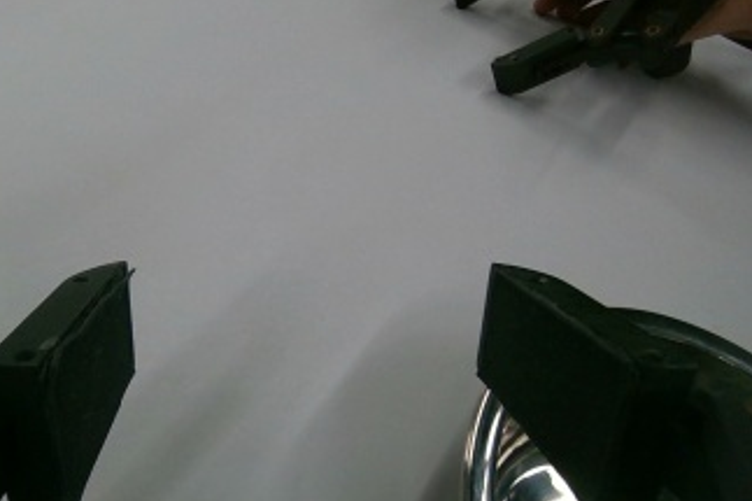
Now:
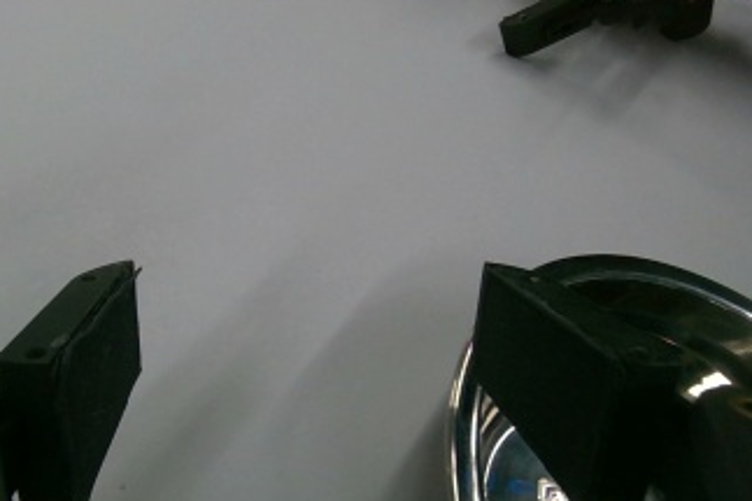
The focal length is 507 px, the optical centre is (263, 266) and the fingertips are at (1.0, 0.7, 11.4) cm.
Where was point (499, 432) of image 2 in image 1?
[512, 474]
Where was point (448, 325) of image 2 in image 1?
[454, 369]
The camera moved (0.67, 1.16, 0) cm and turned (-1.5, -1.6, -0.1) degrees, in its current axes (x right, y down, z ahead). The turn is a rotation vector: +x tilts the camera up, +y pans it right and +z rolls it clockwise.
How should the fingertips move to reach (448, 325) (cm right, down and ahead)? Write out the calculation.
Match in image 1: (454, 369)
Lens distortion: small
Without the rotation = (454, 369) rotated by (1.5, 1.6, 0.1) degrees = (469, 357)
Parallax in y = 357 - 325 = 32 px
Pixels from centre = 357 - 266 = 91 px
Depth = (focal length * move down - pixels from centre * move ahead) / parallax = (507 * 1.16 - 91 * 0) / 32 = (588.12 - 0) / 32 = 588.12 / 32 = 18.4 cm
Right of the camera = (x - centre x) * depth / focal length = (448 - 263) * 18.4 / 507 = 6.7 cm
Down from the camera = (y - centre y) * depth / focal length = (325 - 266) * 18.4 / 507 = 2.1 cm
Offset = (right, down, depth) - fingertips = (6.7, 2.1, 18.4) - (1.0, 0.7, 11.4) = (5.7, 1.4, 7.0) cm
Would closing now pinch that exact spot? no
